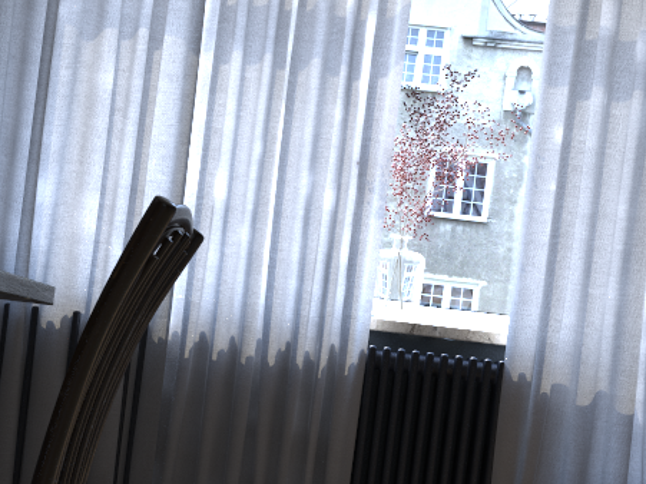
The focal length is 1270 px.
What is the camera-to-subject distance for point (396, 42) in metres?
4.16

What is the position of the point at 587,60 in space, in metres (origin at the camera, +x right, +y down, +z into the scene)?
(0.82, -0.55, 4.11)

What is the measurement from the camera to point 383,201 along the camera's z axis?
413 cm

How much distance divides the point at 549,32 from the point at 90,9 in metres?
1.47

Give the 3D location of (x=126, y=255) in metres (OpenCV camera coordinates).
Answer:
(-0.21, 0.01, 1.38)

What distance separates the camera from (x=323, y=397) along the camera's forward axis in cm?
406

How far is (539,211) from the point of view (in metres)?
4.10

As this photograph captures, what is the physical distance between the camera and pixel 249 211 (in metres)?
4.13

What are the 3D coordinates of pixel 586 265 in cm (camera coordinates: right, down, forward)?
(82, 8, 407)

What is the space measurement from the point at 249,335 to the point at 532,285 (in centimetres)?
90

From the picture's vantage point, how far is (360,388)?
160 inches

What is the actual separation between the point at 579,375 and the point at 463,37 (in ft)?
4.23

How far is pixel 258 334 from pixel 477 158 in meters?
1.04

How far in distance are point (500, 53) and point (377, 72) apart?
63cm

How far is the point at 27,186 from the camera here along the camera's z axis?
13.5 feet

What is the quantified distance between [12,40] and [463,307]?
1766 mm

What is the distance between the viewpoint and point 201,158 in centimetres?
410

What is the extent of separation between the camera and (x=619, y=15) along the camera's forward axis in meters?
4.13
